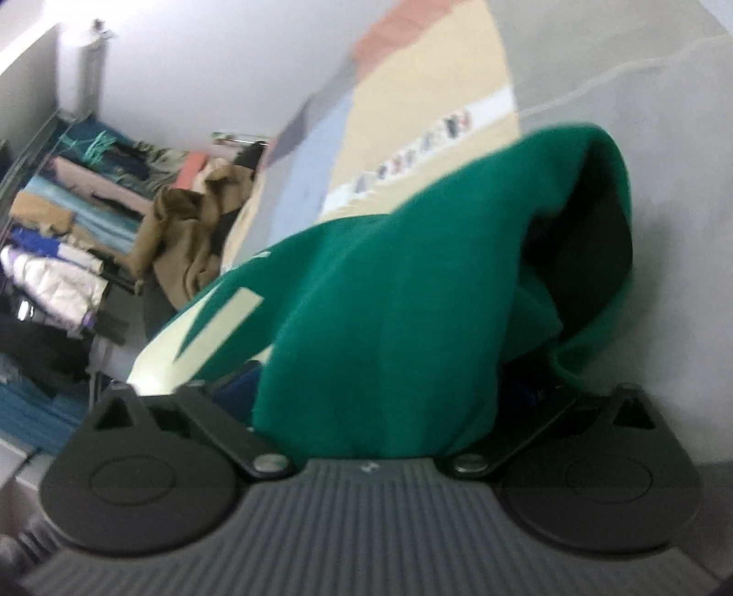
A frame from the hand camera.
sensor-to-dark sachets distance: no dark sachets in view
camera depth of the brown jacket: 0.690 m
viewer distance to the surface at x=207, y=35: 1.222 m
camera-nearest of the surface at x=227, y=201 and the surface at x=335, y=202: the surface at x=335, y=202
